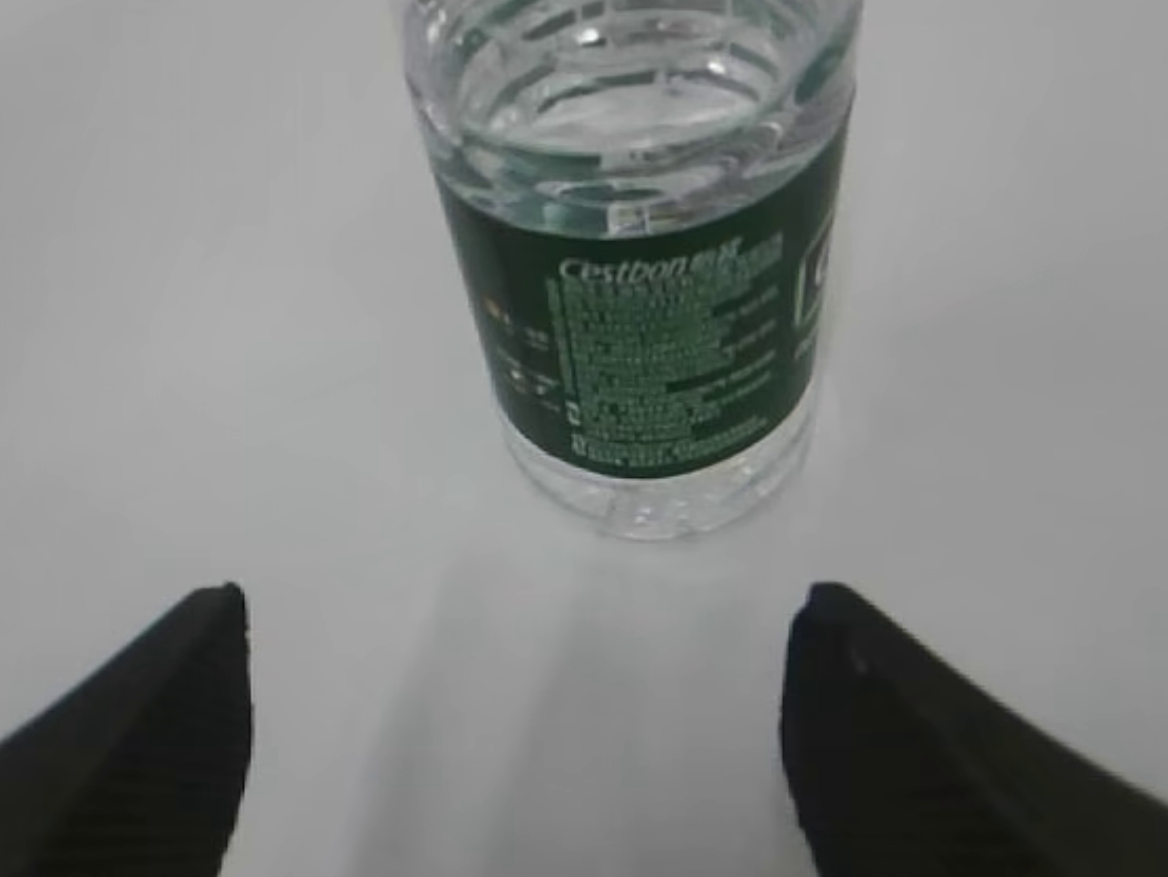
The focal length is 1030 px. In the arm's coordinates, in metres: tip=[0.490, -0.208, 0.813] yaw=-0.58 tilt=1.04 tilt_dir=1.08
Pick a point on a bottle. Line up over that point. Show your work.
Bottle: at (652, 296)
Going straight down, the gripper lands at: (555, 767)
Offset right in the image ~ 0.022 m
Offset up in the image ~ 0.042 m
Image right, in the arm's axes = (cos(yaw), sin(yaw)) = (cos(-0.58), sin(-0.58)) = (0.836, -0.548)
Image up, in the arm's axes = (-sin(yaw), cos(yaw)) = (0.548, 0.836)
Move = offset right * image right + offset up * image up = 0.022 * (0.836, -0.548) + 0.042 * (0.548, 0.836) = (0.041, 0.023) m
Target = tip + move = (0.490, -0.208) + (0.041, 0.023) = (0.531, -0.185) m
Length of the move = sqrt(0.041**2 + 0.023**2) = 0.047 m
Lined up to begin with (within 0.02 m)? 0.047 >= 0.02, so no
